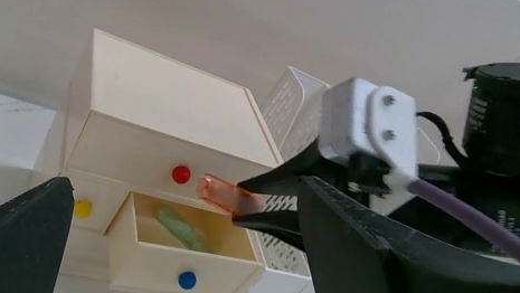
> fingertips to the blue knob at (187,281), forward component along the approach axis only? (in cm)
8.9 centimeters
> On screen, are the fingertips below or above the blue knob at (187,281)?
above
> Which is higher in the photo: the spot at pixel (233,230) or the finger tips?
the finger tips
